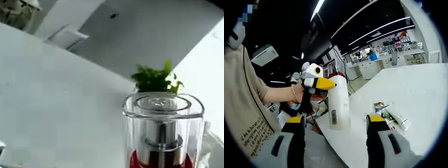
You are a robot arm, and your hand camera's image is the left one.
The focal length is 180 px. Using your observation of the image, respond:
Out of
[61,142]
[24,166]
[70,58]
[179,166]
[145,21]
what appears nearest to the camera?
[179,166]

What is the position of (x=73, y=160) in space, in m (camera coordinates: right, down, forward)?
(-0.108, 0.192, 0.427)

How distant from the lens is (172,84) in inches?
44.91

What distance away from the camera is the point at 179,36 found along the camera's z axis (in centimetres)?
257.5

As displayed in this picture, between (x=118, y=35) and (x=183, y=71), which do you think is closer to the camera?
(x=183, y=71)

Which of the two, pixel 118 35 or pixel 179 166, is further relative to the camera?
pixel 118 35

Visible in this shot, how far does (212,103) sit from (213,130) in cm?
37.3

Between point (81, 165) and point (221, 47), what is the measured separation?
254.1 centimetres

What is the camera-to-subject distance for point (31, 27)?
2572mm

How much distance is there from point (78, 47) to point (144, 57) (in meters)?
1.481

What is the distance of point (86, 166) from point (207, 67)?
2.363 m

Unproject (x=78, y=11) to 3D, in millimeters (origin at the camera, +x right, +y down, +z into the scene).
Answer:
(-602, -1187, 2683)

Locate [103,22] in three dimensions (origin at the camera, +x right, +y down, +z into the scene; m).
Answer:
(-0.209, -1.217, 3.384)

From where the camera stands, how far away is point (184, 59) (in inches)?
97.16

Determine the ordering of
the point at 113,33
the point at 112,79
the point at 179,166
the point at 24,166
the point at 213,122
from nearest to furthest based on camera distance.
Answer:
the point at 179,166
the point at 24,166
the point at 112,79
the point at 213,122
the point at 113,33

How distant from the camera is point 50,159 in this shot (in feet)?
1.243

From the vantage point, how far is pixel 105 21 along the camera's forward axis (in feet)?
11.042

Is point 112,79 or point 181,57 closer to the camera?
point 112,79

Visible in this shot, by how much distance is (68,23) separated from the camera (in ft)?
9.021

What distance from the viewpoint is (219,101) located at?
2068mm

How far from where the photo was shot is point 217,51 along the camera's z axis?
2.222 meters

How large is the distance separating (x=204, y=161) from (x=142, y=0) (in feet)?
9.655

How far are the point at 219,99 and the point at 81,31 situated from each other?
293.0 cm
